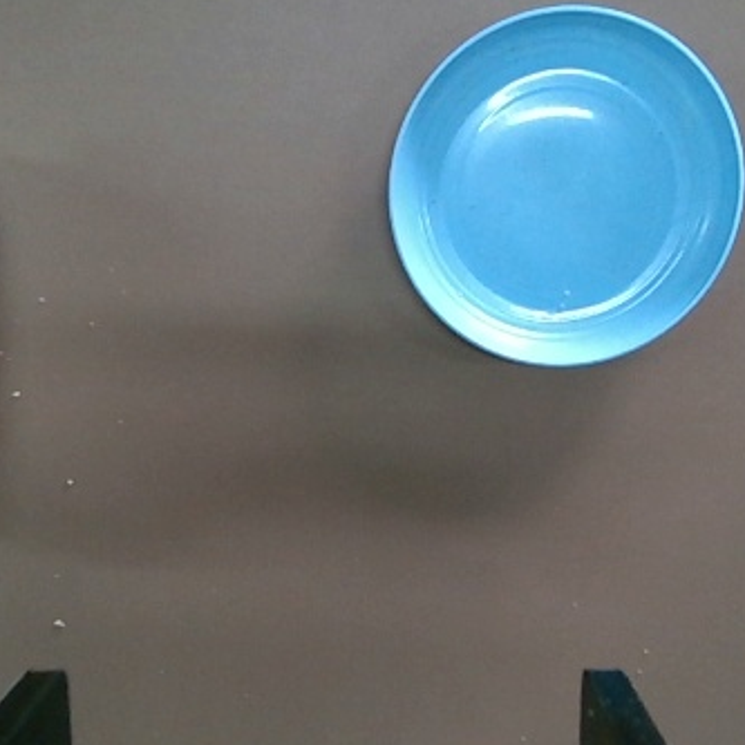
If you ran np.fliplr on the photo, which side would the blue plate seen at (567, 166) appear on, right or left?
(A) left
(B) right
Answer:
(A) left
If the two vertical halves of the frame changed places, would the blue plate seen at (567, 166) be found to the left of the centre line?
(A) yes
(B) no
Answer:
(A) yes
